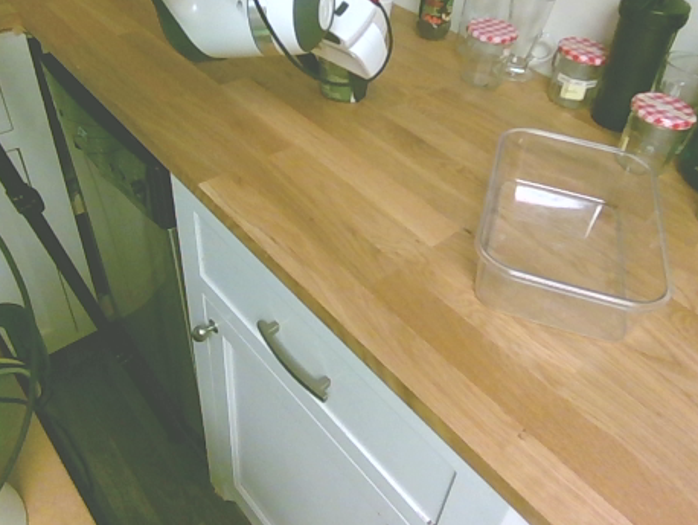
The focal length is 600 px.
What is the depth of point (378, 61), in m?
0.770
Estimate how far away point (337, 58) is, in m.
0.800
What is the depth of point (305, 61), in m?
0.892
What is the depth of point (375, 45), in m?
0.751
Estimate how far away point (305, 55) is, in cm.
87.8
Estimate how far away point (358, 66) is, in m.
0.781
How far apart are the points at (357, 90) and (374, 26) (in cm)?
13.7
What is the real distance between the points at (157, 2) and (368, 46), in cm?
25.2
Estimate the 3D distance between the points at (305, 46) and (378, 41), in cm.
14.4
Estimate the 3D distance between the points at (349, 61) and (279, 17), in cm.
19.8
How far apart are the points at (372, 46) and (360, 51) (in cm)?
2.0
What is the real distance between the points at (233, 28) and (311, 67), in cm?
29.6
